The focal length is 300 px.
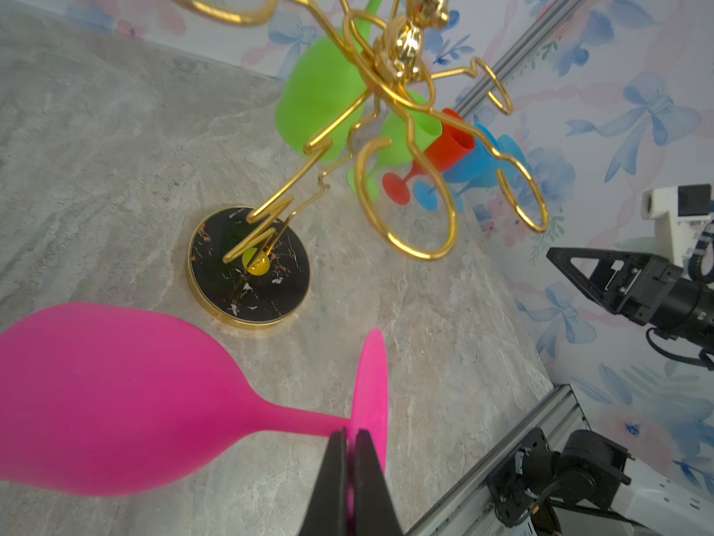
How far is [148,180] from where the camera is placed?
0.365 meters

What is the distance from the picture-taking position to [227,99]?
485 mm

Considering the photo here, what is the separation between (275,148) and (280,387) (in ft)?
1.163

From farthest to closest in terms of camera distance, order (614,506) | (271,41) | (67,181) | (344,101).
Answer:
(271,41) > (614,506) > (67,181) > (344,101)

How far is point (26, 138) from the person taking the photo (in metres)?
0.310

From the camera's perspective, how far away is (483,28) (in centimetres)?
68.0

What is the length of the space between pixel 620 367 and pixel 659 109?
0.487m

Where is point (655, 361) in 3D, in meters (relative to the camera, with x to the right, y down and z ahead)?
(0.602, 0.176, 0.619)

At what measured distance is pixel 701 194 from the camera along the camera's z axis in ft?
1.074

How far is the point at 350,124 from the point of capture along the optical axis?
24.0 cm

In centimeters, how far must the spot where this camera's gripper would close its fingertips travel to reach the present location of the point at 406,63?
17.9

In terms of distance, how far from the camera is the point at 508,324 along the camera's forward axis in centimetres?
69.5

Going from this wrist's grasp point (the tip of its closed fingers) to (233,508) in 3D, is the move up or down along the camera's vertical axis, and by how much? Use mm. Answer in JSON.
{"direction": "down", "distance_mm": 169}

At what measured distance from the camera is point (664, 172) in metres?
0.592

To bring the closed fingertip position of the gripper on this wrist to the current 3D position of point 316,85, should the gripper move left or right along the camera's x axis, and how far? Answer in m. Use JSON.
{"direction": "left", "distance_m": 0.034}

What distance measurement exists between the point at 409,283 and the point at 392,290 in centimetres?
4.8

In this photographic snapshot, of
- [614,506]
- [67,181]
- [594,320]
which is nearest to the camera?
[67,181]

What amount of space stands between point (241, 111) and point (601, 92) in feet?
2.405

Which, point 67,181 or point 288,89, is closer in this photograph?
point 288,89

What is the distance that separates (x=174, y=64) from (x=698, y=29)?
0.883m

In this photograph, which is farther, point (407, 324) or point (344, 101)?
point (407, 324)

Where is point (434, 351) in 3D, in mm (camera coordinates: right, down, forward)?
(135, 137, 527)

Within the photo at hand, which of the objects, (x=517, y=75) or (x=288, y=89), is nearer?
(x=288, y=89)

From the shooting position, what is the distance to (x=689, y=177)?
569mm

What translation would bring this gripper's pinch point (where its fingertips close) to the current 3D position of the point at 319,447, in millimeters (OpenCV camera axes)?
(-43, 149, 263)

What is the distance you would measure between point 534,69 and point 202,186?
0.805m

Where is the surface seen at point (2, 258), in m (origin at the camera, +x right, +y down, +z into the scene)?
(-0.324, -0.009, 0.264)
